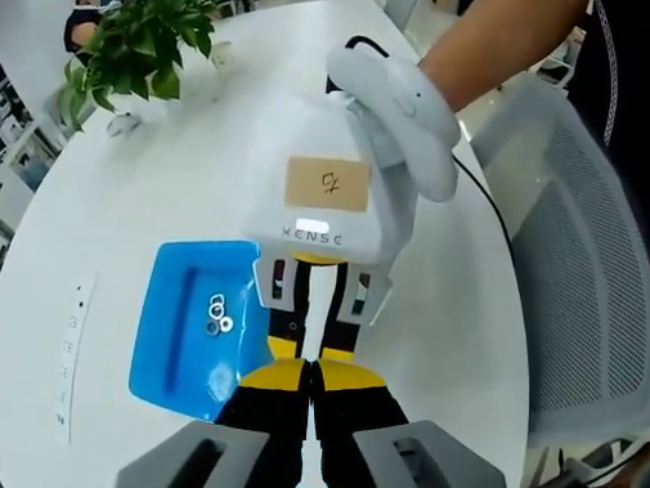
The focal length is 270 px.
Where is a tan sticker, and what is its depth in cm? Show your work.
Position in the image: (319, 183)
Edges: (286, 180), (367, 187)
Span in pixels = sqrt((367 - 286)^2 + (187 - 180)^2) = 81 px
Real span ≈ 2.5 cm
Depth = focal length * real span / span in pixels = 270 * 2.5 / 81 = 8.3 cm
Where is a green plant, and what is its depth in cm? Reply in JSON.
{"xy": [133, 49], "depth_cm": 30.8}
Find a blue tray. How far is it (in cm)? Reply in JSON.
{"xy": [184, 371], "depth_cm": 24.0}
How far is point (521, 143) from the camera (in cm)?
28.6
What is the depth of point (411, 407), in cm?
19.9
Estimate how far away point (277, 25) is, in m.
0.851
